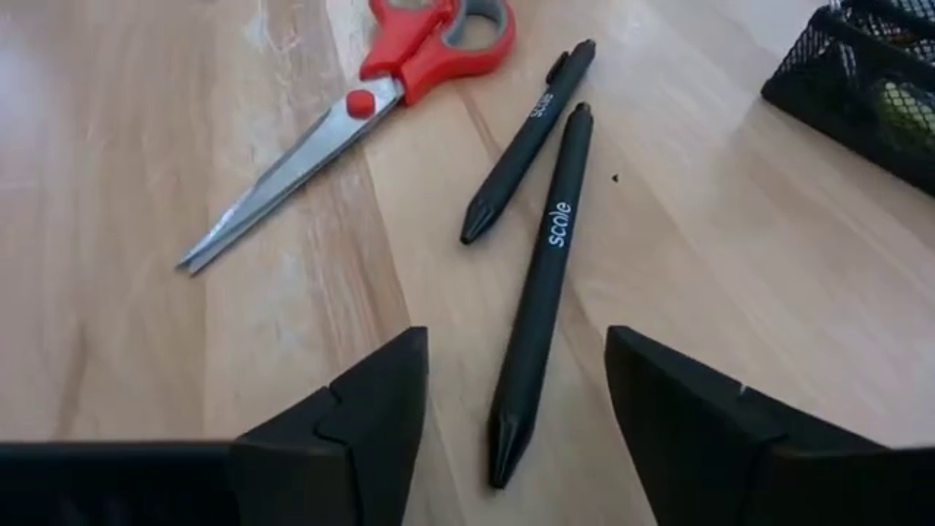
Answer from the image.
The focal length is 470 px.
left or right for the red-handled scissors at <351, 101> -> left
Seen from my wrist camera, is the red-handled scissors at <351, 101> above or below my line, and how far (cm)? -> 5.2 up
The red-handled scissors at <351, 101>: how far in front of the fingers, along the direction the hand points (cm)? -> 7.0
